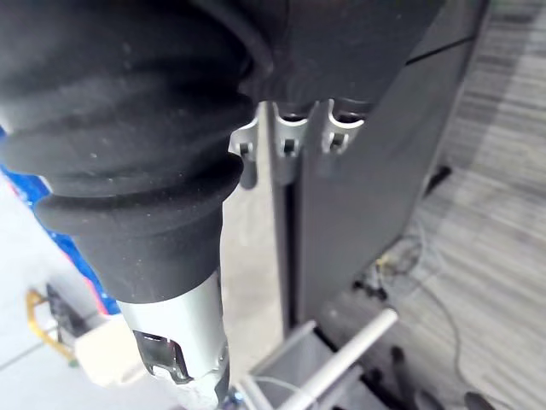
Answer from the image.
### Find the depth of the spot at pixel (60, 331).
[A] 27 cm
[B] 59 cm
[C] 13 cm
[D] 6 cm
B

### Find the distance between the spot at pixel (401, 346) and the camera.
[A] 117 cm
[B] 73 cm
A

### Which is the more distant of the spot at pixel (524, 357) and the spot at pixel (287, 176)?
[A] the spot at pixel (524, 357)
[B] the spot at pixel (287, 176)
A

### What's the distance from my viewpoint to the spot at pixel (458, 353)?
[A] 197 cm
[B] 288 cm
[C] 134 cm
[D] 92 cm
D

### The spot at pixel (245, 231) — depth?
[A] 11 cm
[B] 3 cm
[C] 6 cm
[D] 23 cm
D

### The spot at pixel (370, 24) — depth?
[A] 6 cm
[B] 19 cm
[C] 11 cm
A

